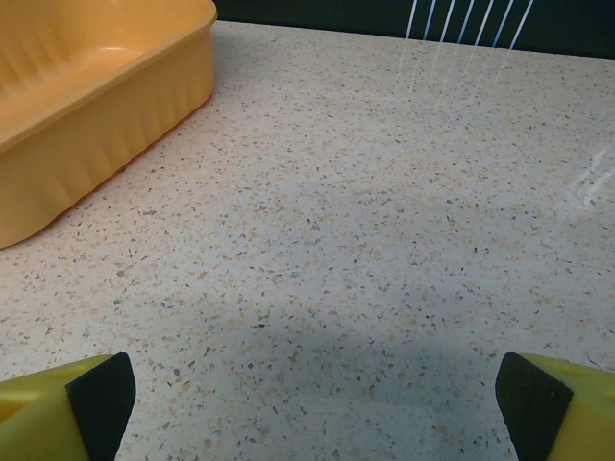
Please identify which of the spot at (323, 15) and the spot at (112, 391) is nearest the camera.
[1] the spot at (323, 15)
[2] the spot at (112, 391)
-> [2] the spot at (112, 391)
How far away from the viewer does the spot at (159, 68) sit?
[1] 12.3 centimetres
[2] 23.3 centimetres
[3] 6.5 centimetres
-> [2] 23.3 centimetres
Which is nearer to us in this shot, the spot at (153, 83) or the spot at (159, 368)?
[1] the spot at (159, 368)
[2] the spot at (153, 83)
-> [1] the spot at (159, 368)
Give the depth of the spot at (338, 384) relative to the camera.
[1] 16.7 centimetres
[2] 7.7 centimetres
-> [1] 16.7 centimetres
Give the depth of the spot at (265, 263) relative to the camera.
[1] 20.8 centimetres
[2] 7.3 centimetres
[3] 34.9 centimetres
[4] 12.3 centimetres
-> [1] 20.8 centimetres
need distance the spot at (112, 391) to the spot at (323, 15)
[1] 68.5 centimetres
[2] 16.8 centimetres
[3] 42.9 centimetres
[4] 26.8 centimetres
-> [3] 42.9 centimetres
